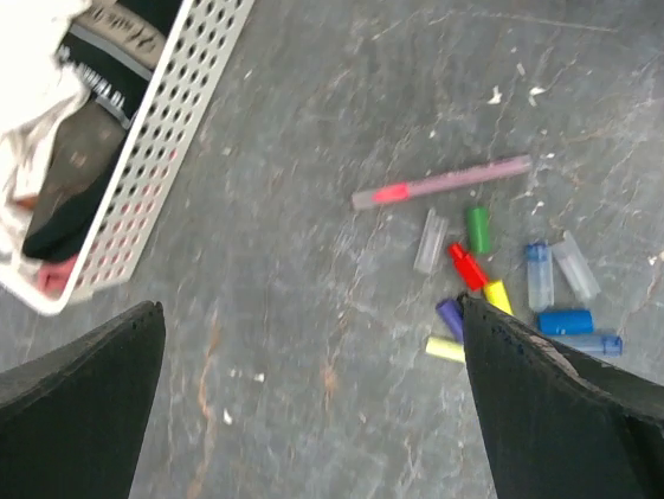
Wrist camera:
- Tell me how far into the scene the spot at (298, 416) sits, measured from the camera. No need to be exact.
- around 40 cm
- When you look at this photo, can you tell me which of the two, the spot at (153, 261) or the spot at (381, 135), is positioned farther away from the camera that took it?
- the spot at (153, 261)
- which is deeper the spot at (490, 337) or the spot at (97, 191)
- the spot at (97, 191)
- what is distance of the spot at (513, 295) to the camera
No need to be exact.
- around 35 cm
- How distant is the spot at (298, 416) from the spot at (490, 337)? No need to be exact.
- around 30 cm
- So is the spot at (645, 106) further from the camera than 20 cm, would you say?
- yes
